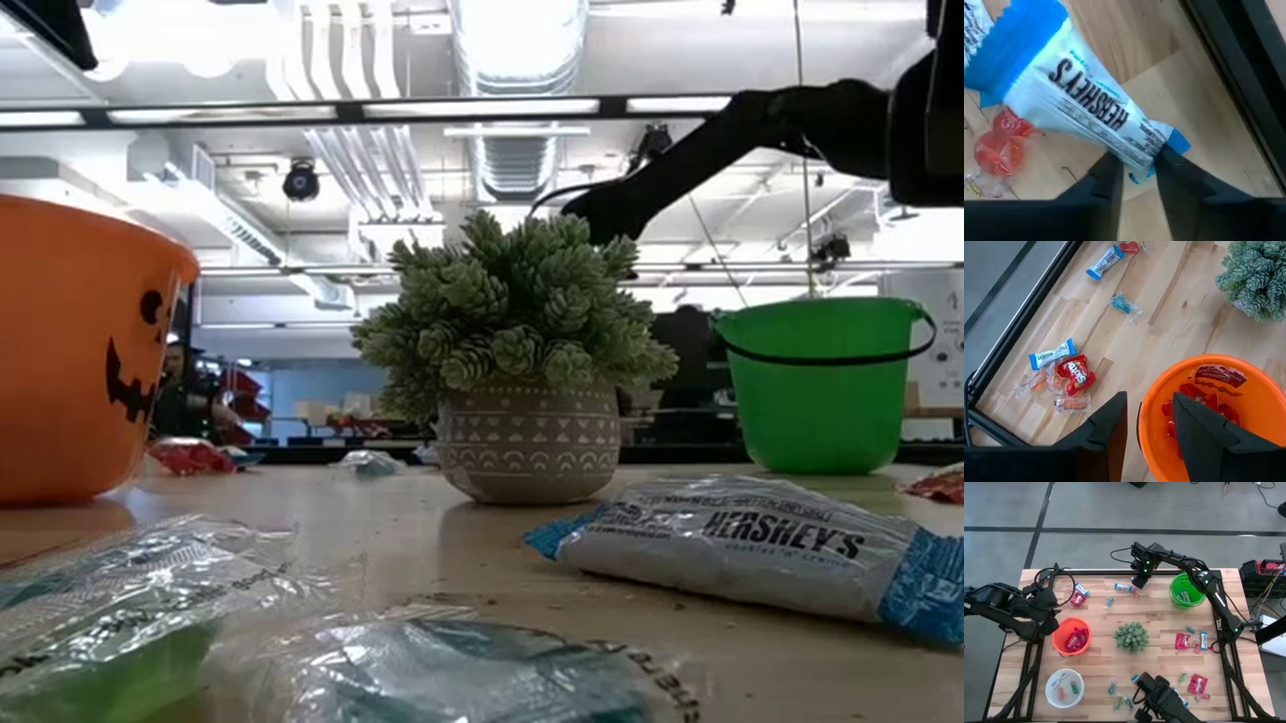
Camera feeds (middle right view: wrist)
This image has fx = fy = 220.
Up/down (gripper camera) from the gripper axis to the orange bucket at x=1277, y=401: down
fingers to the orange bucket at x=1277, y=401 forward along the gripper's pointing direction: 0.112 m
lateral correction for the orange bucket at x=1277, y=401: right
